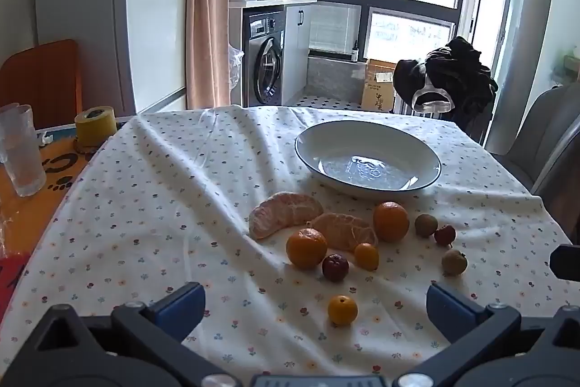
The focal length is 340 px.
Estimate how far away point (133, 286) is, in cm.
28.4
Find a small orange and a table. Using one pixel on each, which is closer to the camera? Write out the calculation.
Small orange: at (343, 310), depth ≈ 27.0 cm
Table: at (140, 192), depth ≈ 40.1 cm
Comparison: 27.0 < 40.1
Answer: small orange
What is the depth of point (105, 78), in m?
0.91
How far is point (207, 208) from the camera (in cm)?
37.9
